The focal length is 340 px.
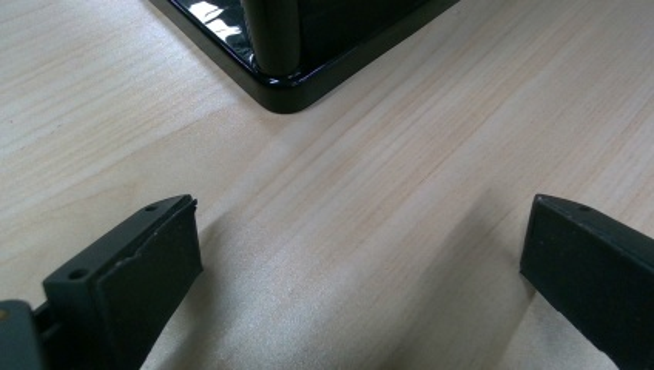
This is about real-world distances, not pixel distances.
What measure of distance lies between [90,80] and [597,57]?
0.201m

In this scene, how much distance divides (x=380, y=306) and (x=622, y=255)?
0.179ft

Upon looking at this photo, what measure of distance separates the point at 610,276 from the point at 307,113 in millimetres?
95

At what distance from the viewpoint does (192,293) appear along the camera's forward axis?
0.093m

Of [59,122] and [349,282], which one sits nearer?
[349,282]

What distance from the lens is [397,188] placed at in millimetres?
108

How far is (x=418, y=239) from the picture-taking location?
0.101 m

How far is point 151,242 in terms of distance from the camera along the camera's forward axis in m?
0.065

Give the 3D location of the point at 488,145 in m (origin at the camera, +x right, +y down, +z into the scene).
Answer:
(0.056, -0.014, 0.116)

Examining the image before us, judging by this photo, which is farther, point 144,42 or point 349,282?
point 144,42

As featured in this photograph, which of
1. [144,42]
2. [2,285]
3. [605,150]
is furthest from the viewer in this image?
[144,42]

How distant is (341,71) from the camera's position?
123 mm

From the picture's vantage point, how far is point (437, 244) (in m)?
0.100

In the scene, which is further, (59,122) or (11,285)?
(59,122)

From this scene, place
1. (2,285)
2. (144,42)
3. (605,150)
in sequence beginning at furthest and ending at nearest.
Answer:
(144,42), (605,150), (2,285)

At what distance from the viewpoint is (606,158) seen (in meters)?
0.114

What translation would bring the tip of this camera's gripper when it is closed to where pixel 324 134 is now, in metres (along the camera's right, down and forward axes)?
(-0.011, -0.025, 0.004)

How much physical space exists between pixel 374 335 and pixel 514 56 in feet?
0.397

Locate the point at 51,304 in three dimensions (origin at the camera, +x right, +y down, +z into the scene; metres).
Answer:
(-0.043, 0.019, 0.052)

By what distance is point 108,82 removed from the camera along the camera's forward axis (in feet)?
0.418

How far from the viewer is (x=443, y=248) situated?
100 millimetres

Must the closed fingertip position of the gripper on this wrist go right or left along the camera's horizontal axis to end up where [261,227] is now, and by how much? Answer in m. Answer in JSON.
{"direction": "left", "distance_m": 0.030}

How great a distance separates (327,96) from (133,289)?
0.295ft

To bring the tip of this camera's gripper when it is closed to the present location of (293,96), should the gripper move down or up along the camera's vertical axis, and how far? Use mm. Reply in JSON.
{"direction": "up", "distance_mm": 38}

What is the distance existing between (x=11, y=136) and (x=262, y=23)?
9.8 cm

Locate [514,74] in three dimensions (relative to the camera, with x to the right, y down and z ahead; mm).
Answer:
(73, -43, 130)

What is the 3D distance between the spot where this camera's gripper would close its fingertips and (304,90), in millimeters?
44
